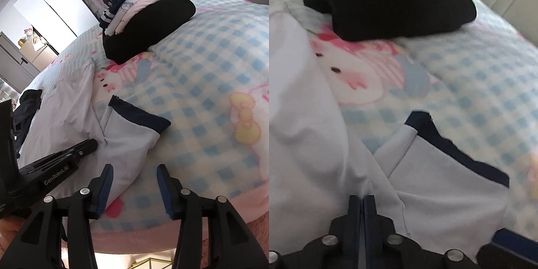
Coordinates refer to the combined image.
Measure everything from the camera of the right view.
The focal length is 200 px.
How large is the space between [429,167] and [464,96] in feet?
0.435

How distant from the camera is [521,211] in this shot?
173 mm

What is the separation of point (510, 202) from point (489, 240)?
6.6 cm

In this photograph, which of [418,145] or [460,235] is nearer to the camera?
[460,235]

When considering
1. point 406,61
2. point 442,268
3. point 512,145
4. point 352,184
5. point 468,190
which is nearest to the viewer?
point 442,268

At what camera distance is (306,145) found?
0.355ft

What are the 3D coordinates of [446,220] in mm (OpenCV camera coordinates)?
(32, 57, 122)

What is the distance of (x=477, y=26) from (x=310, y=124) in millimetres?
458

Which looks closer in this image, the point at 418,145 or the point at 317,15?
the point at 418,145

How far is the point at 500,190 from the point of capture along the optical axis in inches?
5.53

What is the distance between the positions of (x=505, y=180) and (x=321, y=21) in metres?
0.324

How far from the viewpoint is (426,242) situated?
0.375 ft

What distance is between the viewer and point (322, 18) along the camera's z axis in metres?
0.264

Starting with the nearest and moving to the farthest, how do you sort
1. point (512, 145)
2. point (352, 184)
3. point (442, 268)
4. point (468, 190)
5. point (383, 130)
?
1. point (442, 268)
2. point (352, 184)
3. point (468, 190)
4. point (383, 130)
5. point (512, 145)

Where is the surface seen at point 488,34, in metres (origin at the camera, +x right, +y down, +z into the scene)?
(0.200, -0.218, 0.363)

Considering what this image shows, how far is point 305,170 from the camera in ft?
0.332

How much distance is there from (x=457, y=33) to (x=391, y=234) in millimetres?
360

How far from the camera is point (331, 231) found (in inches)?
3.07

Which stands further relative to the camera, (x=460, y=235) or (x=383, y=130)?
(x=383, y=130)

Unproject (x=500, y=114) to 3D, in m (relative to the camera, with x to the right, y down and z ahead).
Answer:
(0.126, -0.027, 0.227)

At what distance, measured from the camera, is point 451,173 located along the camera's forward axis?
14.2 cm

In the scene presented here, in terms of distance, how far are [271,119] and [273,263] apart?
90 millimetres

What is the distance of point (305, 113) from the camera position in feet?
0.392
